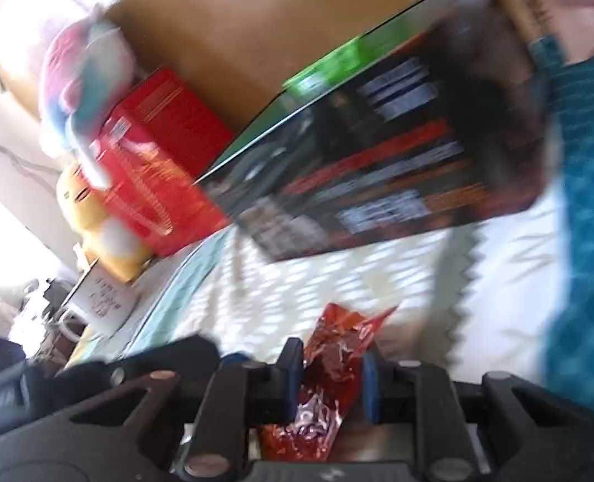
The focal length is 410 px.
range the red snack packet at x=331, y=364 to point x=259, y=152 (mm) ... 112
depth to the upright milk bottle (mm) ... not in this picture
depth to point x=340, y=150 (mm) ... 169
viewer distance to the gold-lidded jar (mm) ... no gold-lidded jar in view
point-to-point distance point x=290, y=219–point x=40, y=257 (mm) ... 826
